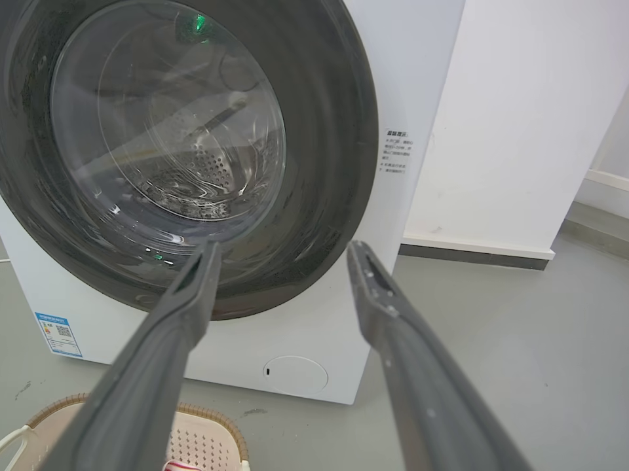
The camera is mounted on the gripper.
Give the depth of the white wall panel at x=515, y=131 relative to the camera. 94.0 centimetres.
I'm trying to figure out if the surface at x=551, y=216 or the surface at x=105, y=324 is closer to the camera. Which? The surface at x=105, y=324.
Quick check: how far is the surface at x=105, y=324 from the white wall panel at x=515, y=131? 110.5 centimetres.
How much farther away does the surface at x=503, y=254 sit than the surface at x=378, y=451? 54.6 centimetres.
Tell me how far into the scene the surface at x=301, y=142 sits, measured from the camera. 35.9 centimetres.
I want to know how far the surface at x=20, y=368 is from the camera. 61.9 centimetres.
